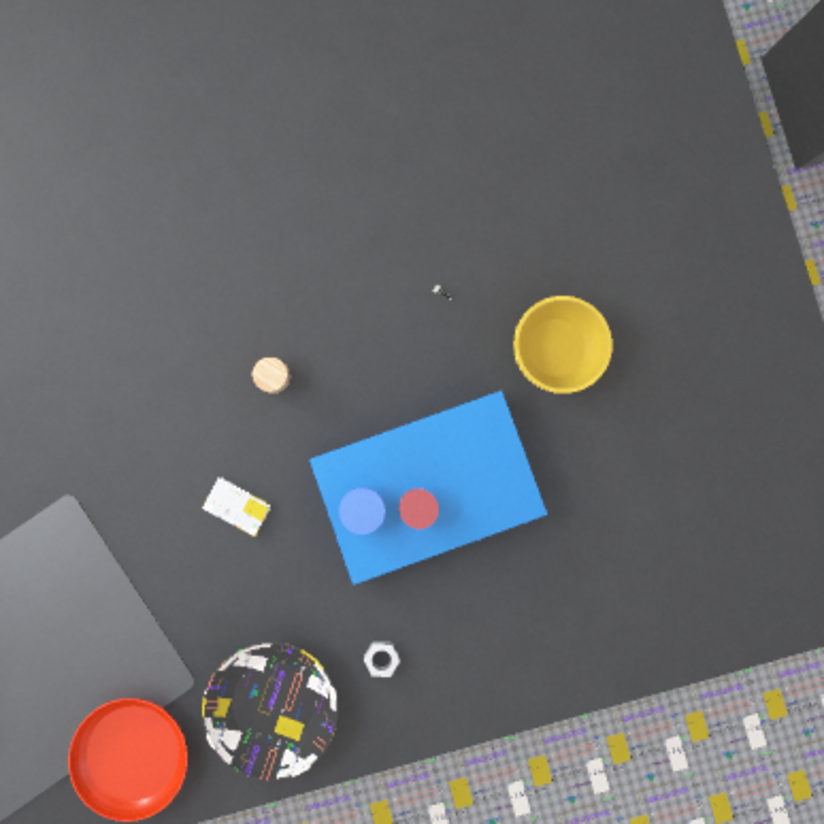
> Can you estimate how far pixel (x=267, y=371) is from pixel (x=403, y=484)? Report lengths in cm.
18
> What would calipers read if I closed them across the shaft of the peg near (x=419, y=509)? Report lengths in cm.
4
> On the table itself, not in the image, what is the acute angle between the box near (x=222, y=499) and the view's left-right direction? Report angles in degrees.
28
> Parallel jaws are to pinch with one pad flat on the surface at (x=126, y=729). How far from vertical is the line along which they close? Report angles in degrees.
0
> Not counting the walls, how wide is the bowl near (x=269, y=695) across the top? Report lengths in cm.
13
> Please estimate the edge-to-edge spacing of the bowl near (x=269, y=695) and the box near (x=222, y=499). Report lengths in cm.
11
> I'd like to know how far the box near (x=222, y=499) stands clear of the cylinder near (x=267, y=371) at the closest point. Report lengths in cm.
10
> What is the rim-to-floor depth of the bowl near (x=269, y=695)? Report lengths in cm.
3
